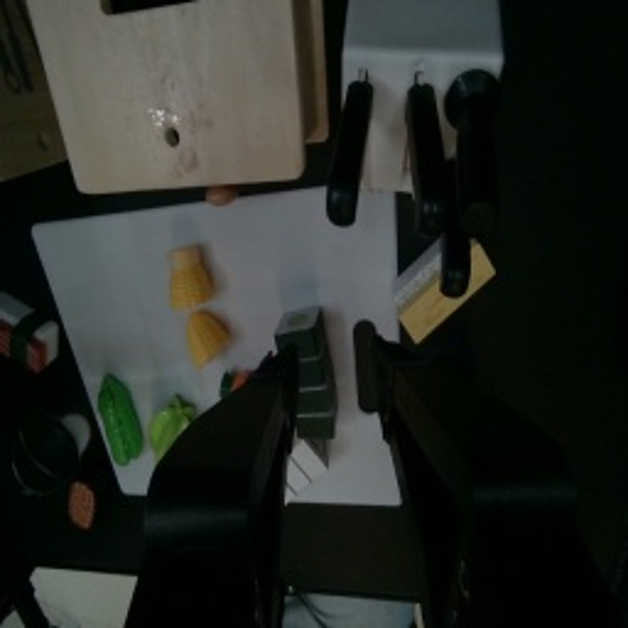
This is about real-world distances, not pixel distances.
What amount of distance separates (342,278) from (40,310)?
0.324 metres

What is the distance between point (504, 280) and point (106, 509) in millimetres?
486

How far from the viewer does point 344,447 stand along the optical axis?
1.315ft

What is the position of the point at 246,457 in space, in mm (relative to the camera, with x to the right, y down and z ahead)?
(-13, 22, 78)

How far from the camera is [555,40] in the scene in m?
0.255

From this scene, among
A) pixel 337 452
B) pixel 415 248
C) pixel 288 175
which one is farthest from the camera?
pixel 337 452

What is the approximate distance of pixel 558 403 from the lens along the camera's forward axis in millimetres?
343

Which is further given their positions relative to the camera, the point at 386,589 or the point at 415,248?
the point at 386,589

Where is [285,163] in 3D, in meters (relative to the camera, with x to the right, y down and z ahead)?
(-0.016, -0.065, 0.221)

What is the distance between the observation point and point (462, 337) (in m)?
0.338

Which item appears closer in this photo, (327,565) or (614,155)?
(614,155)

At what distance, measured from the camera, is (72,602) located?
54.7 cm

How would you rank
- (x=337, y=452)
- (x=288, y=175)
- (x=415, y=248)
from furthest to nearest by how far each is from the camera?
(x=337, y=452)
(x=415, y=248)
(x=288, y=175)

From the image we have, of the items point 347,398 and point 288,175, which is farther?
point 347,398

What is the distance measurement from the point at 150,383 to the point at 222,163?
0.825 ft

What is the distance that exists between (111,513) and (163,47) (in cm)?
43.2

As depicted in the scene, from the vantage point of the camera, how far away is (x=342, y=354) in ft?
1.200

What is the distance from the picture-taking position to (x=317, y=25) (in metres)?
0.231

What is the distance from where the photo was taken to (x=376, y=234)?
32.5cm

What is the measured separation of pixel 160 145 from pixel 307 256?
0.484ft

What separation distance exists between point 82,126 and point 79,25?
1.62 inches

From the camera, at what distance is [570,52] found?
256mm

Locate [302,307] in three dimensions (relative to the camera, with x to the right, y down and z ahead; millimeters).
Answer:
(-10, -5, 360)
